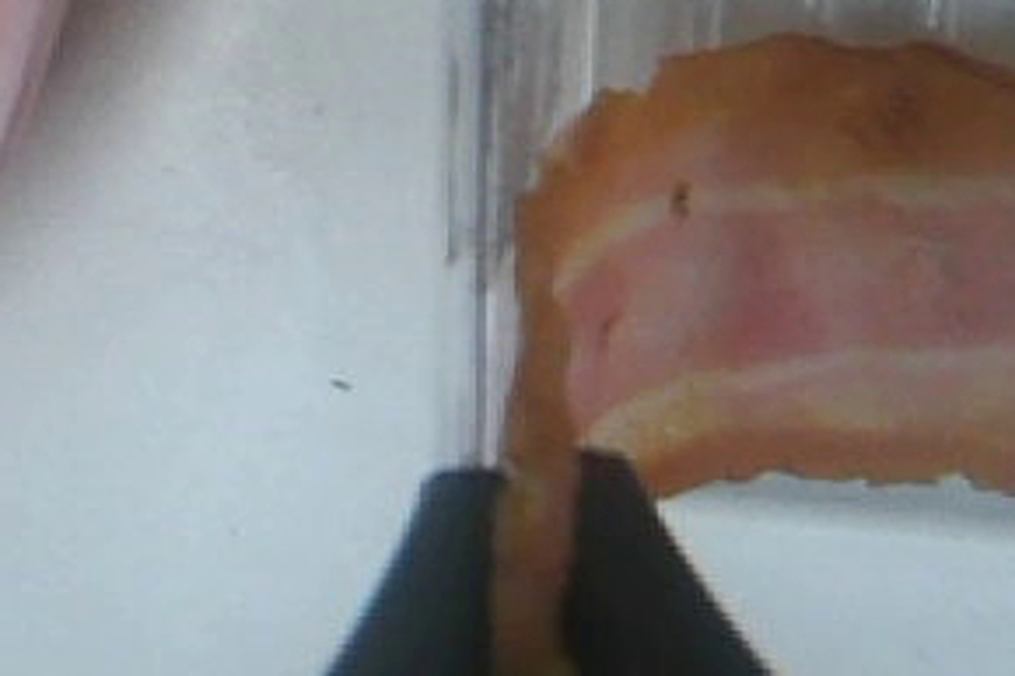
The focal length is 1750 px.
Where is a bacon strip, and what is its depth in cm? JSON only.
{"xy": [932, 274], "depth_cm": 16.0}
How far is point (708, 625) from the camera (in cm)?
9.4
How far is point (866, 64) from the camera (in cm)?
15.8
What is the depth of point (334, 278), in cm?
18.5
